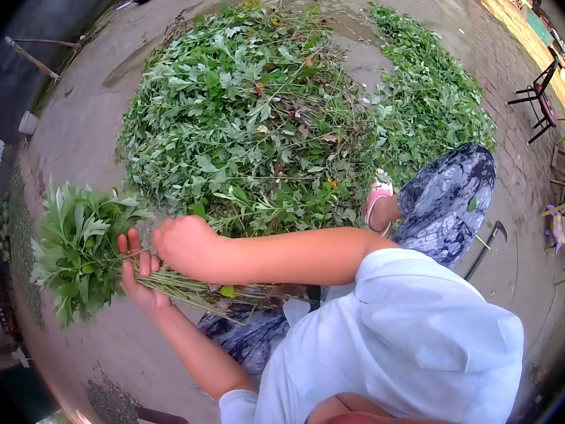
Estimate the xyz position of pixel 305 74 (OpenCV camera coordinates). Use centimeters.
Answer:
(5.8, -35.2, 47.0)

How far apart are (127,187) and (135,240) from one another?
0.761m

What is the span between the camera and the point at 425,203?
0.378 metres

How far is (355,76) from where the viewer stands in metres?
0.759

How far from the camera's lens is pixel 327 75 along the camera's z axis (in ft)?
1.940

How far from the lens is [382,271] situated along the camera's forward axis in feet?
0.731

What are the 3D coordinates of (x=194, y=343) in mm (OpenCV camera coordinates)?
(-145, 216, 285)

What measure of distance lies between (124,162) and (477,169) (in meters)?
1.285

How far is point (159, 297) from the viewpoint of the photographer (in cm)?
27.3

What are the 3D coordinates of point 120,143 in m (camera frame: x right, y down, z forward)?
(-0.799, -0.331, 0.806)

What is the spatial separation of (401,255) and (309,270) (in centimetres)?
11.4

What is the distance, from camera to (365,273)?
0.781ft

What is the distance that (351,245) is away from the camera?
25.1 centimetres

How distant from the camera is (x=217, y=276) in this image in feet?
0.776

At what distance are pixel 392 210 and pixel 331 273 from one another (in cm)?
45.1

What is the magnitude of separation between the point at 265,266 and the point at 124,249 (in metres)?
0.204

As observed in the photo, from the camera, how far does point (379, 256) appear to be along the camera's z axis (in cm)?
23.8
